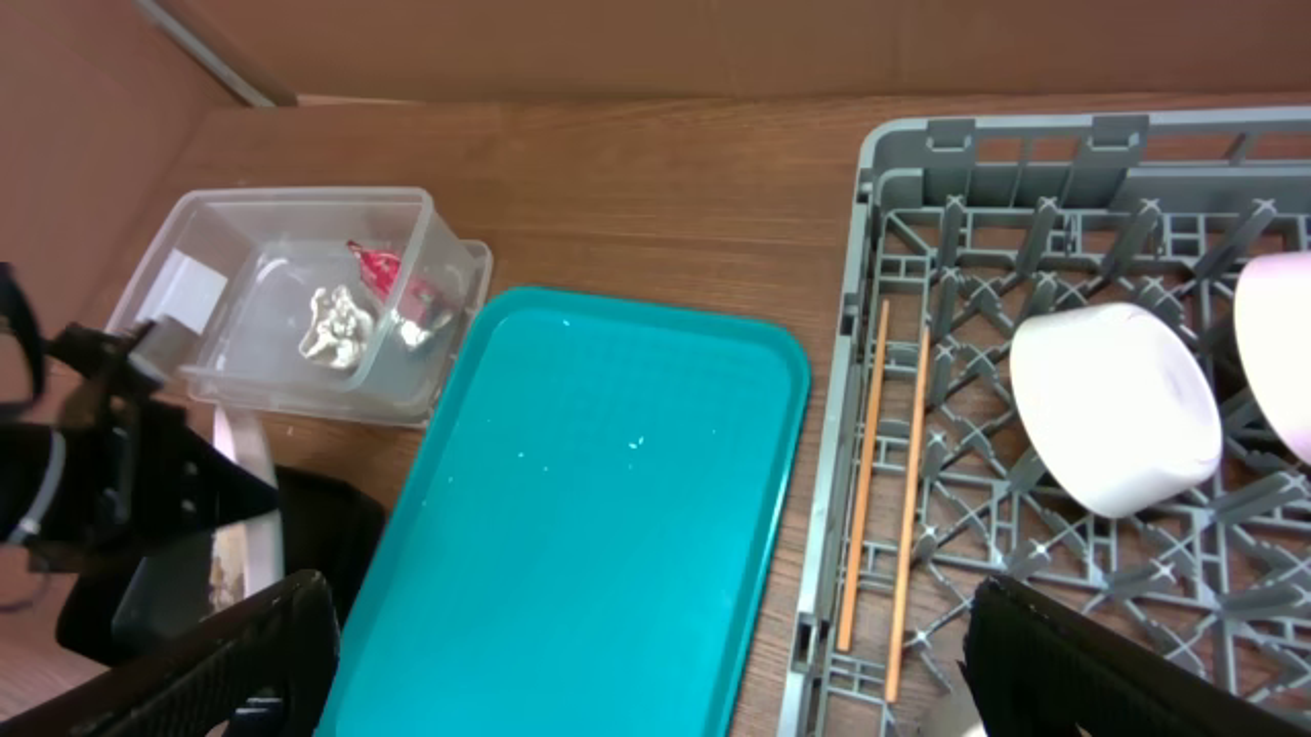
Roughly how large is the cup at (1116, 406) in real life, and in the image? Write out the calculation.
Real size ≈ 10.3 cm
Edge pixels: (1069, 312), (1163, 499)
Size in pixels = √((1163 - 1069)² + (499 - 312)²) = 209 px
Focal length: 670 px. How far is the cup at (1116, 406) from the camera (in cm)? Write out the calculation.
Distance from the camera = focal length · real size / size in pixels = 670 · 10.3 / 209 = 33.0 cm
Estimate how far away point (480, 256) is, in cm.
63.6
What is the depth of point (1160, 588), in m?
0.36
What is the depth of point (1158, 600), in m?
0.37
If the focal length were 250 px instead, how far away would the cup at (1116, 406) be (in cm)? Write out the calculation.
Distance from the camera = focal length · real size / size in pixels = 250 · 10.3 / 209 = 12.3 cm
